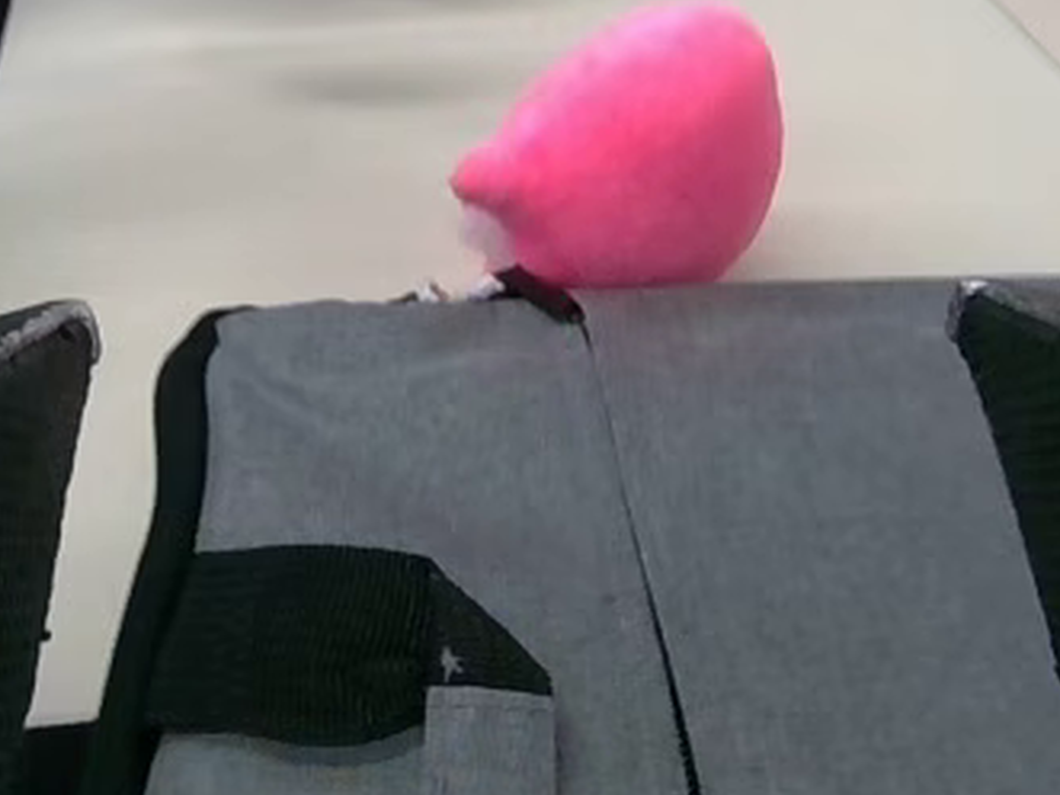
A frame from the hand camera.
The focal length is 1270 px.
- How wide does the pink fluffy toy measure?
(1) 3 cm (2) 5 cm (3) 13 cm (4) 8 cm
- (4)
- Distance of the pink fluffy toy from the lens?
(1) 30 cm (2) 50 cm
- (1)
